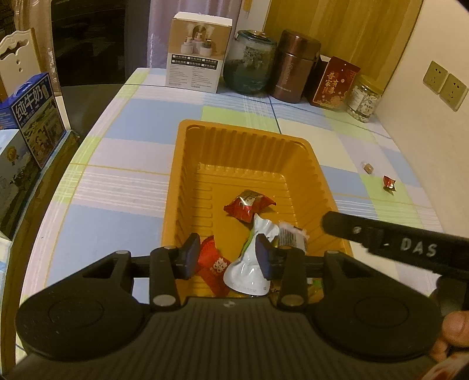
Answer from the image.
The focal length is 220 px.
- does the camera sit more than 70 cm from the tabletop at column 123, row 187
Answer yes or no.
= no
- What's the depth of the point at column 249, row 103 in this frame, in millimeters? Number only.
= 519
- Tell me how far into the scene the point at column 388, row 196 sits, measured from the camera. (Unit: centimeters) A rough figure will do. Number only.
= 40
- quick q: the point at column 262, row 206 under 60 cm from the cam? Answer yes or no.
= yes
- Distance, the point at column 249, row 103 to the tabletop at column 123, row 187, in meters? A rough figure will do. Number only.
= 0.37
